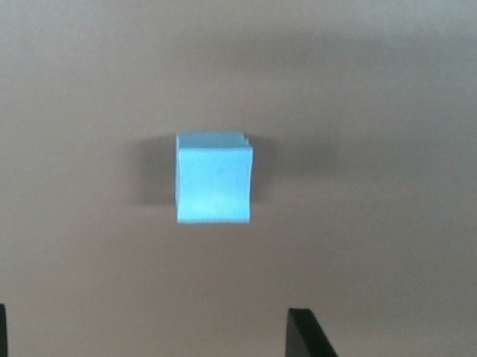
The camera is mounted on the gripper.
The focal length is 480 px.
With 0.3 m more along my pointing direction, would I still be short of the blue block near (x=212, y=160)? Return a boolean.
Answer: false
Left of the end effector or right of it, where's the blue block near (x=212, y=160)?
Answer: right
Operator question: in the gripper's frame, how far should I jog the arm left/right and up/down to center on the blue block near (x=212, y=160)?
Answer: right 0.038 m / up 0.041 m
